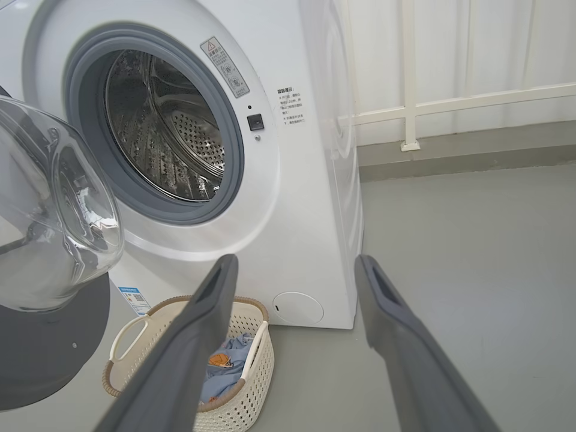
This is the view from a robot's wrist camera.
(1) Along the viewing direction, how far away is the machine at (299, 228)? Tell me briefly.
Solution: It's about 18.0 inches away.
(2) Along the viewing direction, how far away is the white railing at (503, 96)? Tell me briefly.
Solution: It's about 36.8 inches away.
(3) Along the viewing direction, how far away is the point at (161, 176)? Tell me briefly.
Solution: It's about 29.1 inches away.
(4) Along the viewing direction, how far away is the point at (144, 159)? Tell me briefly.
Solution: It's about 28.1 inches away.
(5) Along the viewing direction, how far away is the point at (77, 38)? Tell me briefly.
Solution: It's about 15.8 inches away.
